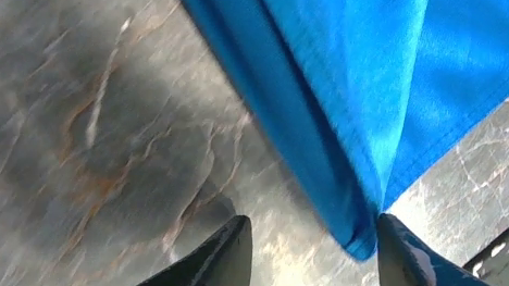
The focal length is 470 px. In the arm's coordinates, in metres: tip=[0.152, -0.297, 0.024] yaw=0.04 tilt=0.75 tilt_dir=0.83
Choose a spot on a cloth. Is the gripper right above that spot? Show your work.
Cloth: pixel (383, 13)
Where the gripper would land: (286, 207)
Gap right in the image ≈ 0.033 m
Gap up in the image ≈ 0.063 m
Image right, in the arm's axes = (cos(yaw), sin(yaw)) = (cos(0.04), sin(0.04)) = (0.999, 0.040)
Image up, in the arm's axes = (-sin(yaw), cos(yaw)) = (-0.040, 0.999)
Move = gap right * image right + gap up * image up = 0.033 * (0.999, 0.040) + 0.063 * (-0.040, 0.999) = (0.030, 0.064) m
New position = tip + move = (0.152, -0.297) + (0.030, 0.064) = (0.182, -0.233) m
Length of the move = sqrt(0.030^2 + 0.064^2) = 0.071 m
Lined up (within 0.02 m)? 0.071 >= 0.02, so no
